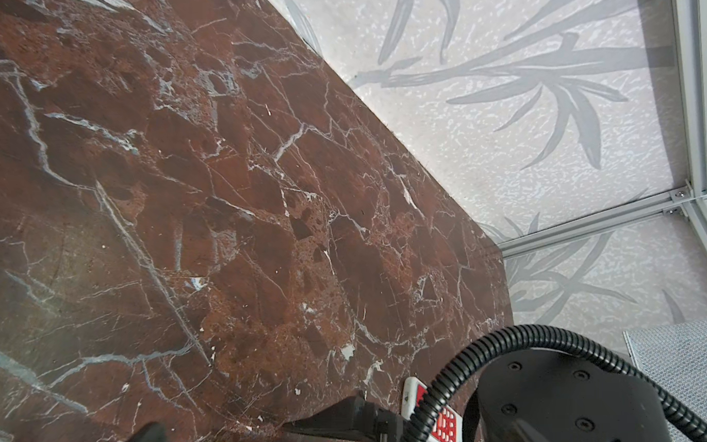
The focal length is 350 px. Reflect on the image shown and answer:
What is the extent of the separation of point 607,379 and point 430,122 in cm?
54.2

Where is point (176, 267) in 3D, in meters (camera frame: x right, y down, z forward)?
(-0.131, 0.033, 0.248)

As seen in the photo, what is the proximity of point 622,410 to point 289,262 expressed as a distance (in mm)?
262

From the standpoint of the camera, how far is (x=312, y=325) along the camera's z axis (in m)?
0.332

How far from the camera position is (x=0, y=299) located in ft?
0.560

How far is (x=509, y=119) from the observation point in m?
0.640

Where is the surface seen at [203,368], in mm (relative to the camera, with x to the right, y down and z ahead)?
(-109, 100, 239)

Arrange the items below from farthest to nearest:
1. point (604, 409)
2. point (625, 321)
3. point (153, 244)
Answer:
point (625, 321) > point (153, 244) > point (604, 409)

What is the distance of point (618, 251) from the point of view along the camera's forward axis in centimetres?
79.3

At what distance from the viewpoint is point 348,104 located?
52.8 centimetres

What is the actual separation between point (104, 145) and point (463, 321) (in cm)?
55.8

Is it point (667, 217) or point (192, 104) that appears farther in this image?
point (667, 217)

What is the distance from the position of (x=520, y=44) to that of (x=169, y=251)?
54.1 centimetres

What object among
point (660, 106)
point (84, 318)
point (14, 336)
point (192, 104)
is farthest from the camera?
point (660, 106)

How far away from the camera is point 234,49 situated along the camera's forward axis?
37.3 cm

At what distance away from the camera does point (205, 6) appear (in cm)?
36.1

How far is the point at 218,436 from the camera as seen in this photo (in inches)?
9.14

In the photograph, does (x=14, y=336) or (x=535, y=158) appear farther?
(x=535, y=158)

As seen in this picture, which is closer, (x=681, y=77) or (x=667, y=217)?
(x=681, y=77)

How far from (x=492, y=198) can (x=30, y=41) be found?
0.786 metres

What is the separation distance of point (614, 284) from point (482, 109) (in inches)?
18.92

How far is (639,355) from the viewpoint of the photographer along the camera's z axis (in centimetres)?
61.5

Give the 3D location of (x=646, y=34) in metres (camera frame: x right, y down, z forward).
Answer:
(0.406, -0.240, 0.522)
